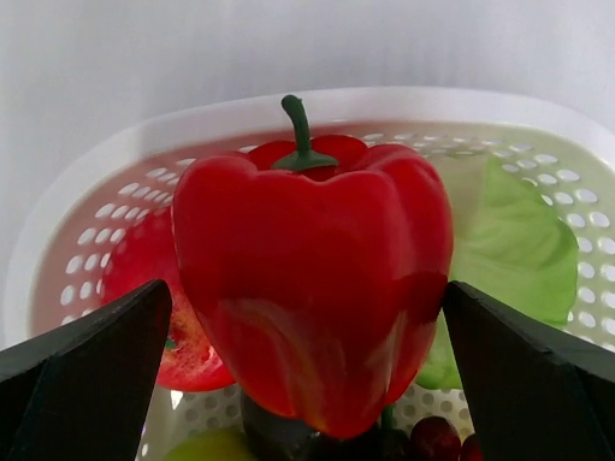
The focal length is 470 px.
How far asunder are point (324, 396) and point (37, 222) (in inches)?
4.14

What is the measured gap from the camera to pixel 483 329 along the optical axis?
0.12 meters

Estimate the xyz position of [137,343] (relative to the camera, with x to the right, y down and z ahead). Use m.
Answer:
(-0.043, 0.029, 0.120)

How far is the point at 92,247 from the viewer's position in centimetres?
17.5

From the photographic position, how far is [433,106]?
15.5cm

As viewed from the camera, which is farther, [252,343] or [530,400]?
[252,343]

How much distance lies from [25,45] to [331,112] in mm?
166

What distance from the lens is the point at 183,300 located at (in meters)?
0.17

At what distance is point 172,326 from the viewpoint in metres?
0.17

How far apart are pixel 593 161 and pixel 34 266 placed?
0.637ft

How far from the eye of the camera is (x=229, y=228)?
119 millimetres

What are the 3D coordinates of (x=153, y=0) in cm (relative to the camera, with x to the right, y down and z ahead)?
(-7.4, -11.0, 22.6)

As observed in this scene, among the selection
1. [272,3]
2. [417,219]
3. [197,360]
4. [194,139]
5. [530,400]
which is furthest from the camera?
[272,3]

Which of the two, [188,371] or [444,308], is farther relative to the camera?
[188,371]

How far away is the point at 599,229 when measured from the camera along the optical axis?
18.3cm

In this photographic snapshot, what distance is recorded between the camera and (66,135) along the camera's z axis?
230mm

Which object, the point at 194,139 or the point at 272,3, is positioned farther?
the point at 272,3

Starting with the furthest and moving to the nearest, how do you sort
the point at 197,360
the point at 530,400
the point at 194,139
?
the point at 197,360
the point at 194,139
the point at 530,400

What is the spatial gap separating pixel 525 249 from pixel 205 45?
0.17 metres

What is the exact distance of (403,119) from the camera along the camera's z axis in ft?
0.51

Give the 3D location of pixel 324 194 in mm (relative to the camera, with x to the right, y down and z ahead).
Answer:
(4, -9, 112)

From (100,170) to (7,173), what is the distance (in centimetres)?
11.5

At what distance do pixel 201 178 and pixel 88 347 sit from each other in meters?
0.05
